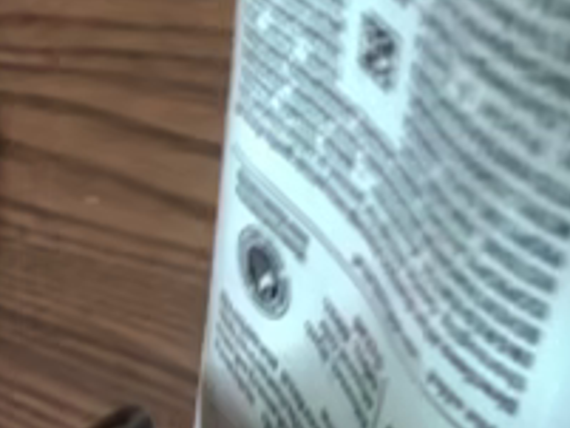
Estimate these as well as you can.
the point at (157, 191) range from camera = 14.2 cm
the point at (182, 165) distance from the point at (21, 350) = 6.5 cm
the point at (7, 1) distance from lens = 15.4 cm
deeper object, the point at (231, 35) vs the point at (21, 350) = the point at (21, 350)
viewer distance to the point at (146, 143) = 14.0 cm
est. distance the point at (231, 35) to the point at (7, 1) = 5.0 cm
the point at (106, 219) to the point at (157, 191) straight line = 1.5 cm
